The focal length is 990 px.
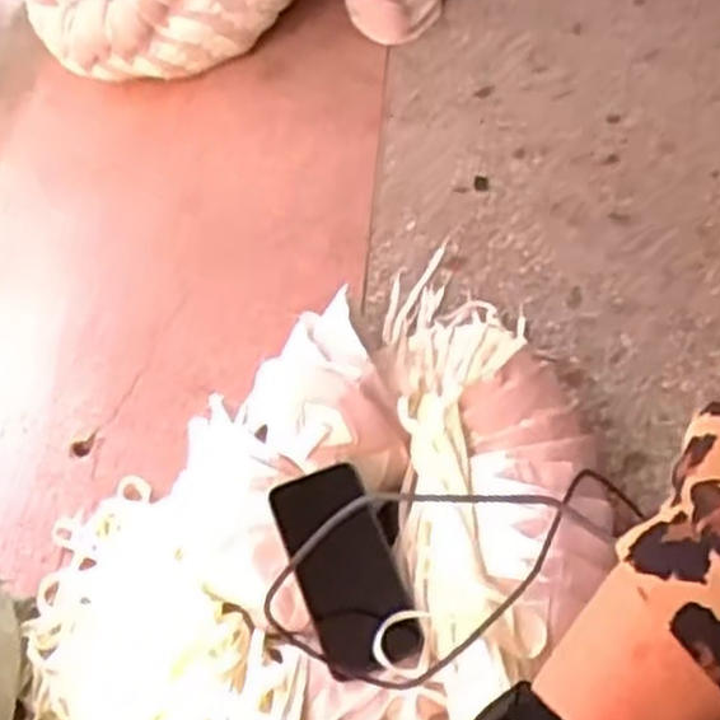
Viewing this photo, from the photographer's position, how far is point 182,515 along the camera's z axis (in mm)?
911

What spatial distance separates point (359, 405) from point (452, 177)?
566mm

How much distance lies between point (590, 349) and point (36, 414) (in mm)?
630

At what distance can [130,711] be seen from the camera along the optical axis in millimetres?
789

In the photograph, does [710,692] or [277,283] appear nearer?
[710,692]

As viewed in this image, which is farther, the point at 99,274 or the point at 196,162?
the point at 196,162

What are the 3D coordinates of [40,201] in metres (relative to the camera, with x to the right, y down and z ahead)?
(-0.398, -0.198, 1.246)

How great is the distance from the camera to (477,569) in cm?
81.2

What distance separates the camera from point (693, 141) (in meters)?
1.350

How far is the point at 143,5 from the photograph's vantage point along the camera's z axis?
53.10 inches

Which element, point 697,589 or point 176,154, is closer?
point 697,589

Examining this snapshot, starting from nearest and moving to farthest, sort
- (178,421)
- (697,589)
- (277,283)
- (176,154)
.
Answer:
(697,589)
(178,421)
(277,283)
(176,154)

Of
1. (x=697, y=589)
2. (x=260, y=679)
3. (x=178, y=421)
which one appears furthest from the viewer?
(x=178, y=421)

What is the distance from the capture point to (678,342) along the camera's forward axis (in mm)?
1159

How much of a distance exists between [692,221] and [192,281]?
649mm

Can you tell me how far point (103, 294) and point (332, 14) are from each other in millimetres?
644

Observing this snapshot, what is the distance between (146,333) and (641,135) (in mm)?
748

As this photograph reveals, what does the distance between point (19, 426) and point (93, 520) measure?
155 mm

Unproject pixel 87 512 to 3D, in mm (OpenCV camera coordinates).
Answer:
(-275, 153, 1014)

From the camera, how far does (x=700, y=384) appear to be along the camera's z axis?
1.139m

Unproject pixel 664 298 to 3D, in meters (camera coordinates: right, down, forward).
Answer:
(0.371, -0.075, 1.182)

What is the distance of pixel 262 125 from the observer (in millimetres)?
1375

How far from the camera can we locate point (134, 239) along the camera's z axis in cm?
123.8
